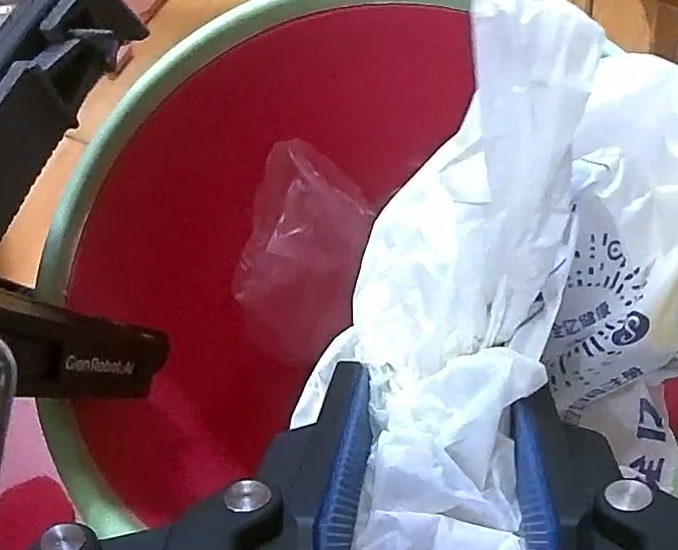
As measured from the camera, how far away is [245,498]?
0.273 ft

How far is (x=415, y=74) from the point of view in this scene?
0.264m

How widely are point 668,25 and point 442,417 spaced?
0.408m

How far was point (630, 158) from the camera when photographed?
108 millimetres

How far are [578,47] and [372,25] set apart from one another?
6.43 inches

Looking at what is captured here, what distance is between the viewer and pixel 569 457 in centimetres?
8.7

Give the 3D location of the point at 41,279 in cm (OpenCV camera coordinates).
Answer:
(-11.4, 0.4, 21.5)

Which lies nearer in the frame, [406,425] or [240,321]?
[406,425]

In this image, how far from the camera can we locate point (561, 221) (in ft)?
0.348

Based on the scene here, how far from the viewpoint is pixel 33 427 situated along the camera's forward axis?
0.463 meters

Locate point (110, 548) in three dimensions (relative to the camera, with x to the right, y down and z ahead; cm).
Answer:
(-3.4, 4.0, 7.9)

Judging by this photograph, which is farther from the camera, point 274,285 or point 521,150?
point 274,285

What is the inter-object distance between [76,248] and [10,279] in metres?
0.372

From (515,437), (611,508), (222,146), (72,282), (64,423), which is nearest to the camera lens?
(611,508)

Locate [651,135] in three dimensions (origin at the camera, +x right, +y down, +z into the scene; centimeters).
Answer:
(6.1, -2.7, 10.7)

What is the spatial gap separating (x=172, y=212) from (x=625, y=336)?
8.49 inches

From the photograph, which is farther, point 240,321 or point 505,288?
point 240,321

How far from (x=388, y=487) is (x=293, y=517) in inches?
0.97

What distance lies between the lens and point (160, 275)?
0.277 metres

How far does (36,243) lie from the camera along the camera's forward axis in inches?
21.61

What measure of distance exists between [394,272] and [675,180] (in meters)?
0.058

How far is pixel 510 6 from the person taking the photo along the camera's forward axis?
0.350 ft

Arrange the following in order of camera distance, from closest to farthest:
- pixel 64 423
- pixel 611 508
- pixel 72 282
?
pixel 611 508 → pixel 64 423 → pixel 72 282
